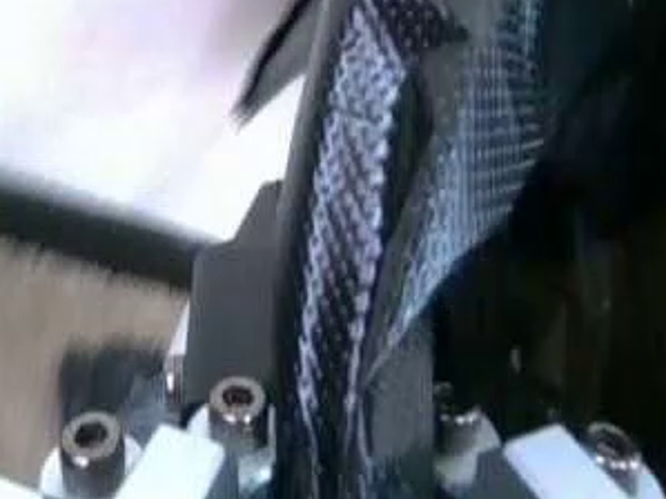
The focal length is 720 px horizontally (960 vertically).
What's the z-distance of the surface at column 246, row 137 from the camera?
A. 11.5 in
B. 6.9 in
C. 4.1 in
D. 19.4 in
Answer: D
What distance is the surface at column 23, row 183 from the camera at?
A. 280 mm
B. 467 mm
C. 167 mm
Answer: B
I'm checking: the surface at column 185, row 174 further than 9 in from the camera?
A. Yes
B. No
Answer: A
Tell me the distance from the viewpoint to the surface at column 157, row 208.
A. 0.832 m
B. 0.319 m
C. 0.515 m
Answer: C
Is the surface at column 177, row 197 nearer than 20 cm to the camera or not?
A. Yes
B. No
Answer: B
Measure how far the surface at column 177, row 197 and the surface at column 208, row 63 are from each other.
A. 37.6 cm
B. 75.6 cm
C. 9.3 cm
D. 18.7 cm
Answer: C
